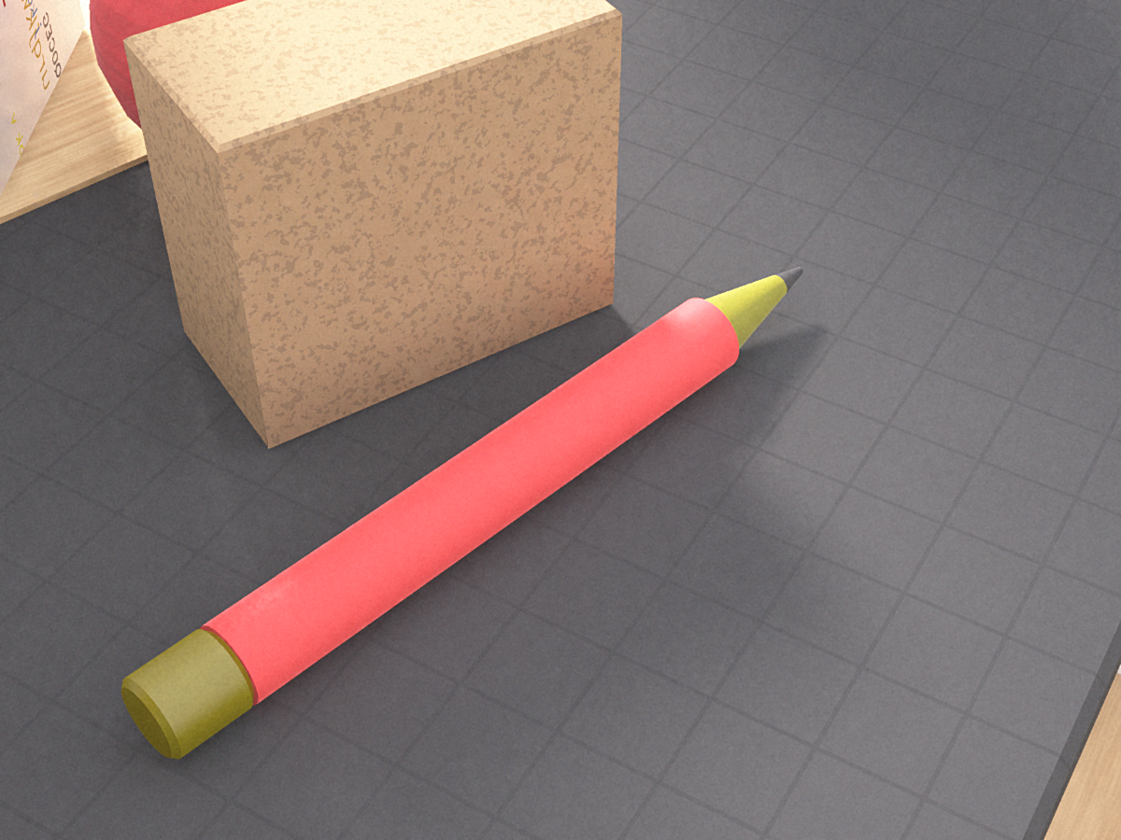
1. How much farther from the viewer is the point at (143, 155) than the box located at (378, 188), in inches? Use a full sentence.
Taking the box located at (378, 188) as the reference, the point at (143, 155) is farther away by 3.2 inches.
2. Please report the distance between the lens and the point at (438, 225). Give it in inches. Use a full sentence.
The camera sees the point at (438, 225) at a depth of 10.9 inches.
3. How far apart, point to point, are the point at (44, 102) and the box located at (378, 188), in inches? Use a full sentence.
The box located at (378, 188) lies at a distance from the point at (44, 102) of about 5.0 inches.
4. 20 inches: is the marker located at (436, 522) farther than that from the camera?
No.
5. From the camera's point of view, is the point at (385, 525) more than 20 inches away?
No.
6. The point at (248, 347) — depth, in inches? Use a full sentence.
The point at (248, 347) appears at a camera distance of 10.7 inches.
